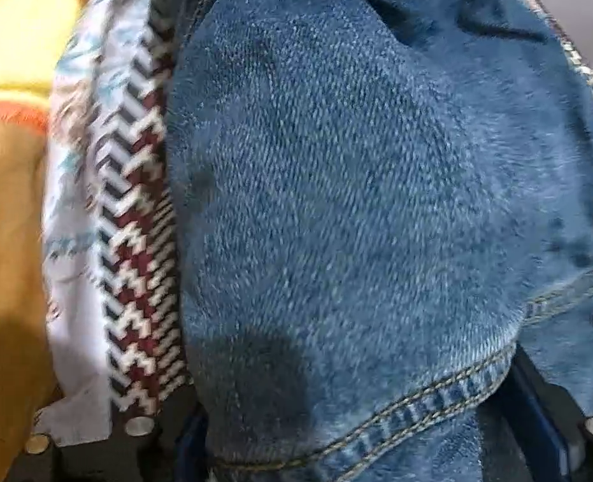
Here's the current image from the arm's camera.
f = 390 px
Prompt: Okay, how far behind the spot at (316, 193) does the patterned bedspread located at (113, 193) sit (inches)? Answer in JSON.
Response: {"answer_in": 2.7}

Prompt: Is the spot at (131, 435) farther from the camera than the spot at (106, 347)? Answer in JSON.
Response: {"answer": false}

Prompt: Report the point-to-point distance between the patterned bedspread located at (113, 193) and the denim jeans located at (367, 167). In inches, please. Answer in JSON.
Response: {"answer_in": 4.4}

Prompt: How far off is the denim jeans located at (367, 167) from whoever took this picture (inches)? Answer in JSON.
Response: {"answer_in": 2.8}

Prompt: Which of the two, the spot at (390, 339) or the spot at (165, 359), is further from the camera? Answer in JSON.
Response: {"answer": "spot at (165, 359)"}

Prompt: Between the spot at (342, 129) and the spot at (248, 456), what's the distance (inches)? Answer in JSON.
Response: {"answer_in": 2.7}

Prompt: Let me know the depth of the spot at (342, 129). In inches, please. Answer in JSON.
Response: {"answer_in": 2.9}

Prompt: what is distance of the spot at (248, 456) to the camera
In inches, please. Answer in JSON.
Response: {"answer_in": 2.9}

